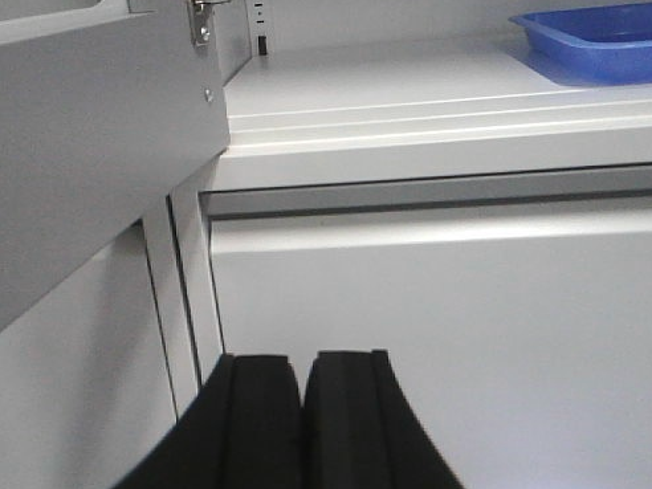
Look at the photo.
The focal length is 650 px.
Measured from the camera, the surface at (123, 430) is 51.3 centimeters away.
The distance between the camera and the surface at (191, 236) comes out to 46.0 centimeters.
From where the picture was taken, the surface at (651, 290) is about 46.2 centimeters away.
The estimated depth of the surface at (221, 379) from the camera is 10.6 centimeters.
The direct distance between the surface at (651, 290) and the surface at (487, 370) works out to 12.4 centimeters.
In the depth comparison of the surface at (256, 347) and the surface at (530, 27), the closer one is the surface at (256, 347).
